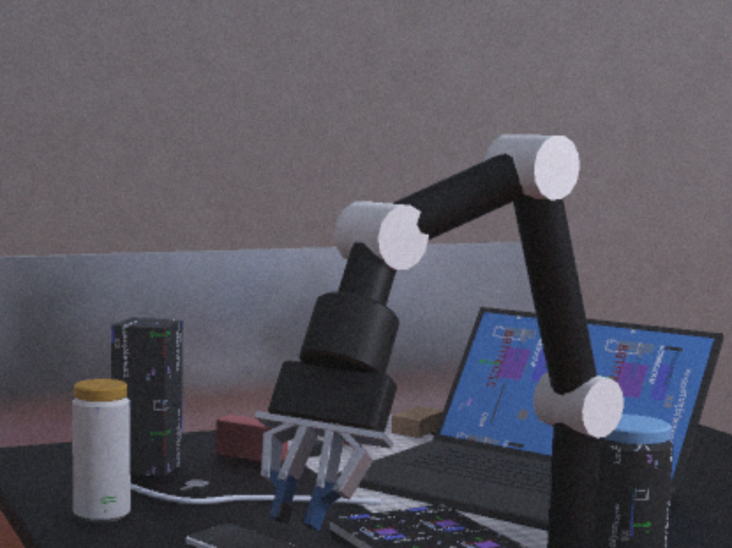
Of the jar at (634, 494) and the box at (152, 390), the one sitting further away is the box.
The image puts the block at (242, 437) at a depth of 1.66 metres.
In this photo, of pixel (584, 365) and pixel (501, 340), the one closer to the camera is pixel (584, 365).
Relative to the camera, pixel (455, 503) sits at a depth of 1.46 metres.
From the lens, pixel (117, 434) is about 1.36 metres away.
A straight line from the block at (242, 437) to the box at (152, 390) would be 0.17 metres long.
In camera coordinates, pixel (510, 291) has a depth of 2.23 metres.
